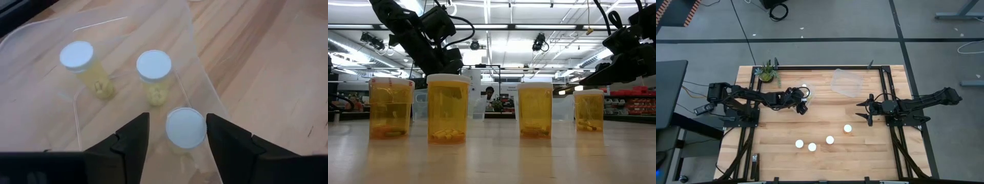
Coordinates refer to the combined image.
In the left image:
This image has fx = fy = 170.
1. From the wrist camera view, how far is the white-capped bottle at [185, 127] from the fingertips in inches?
Approximately 0.2in
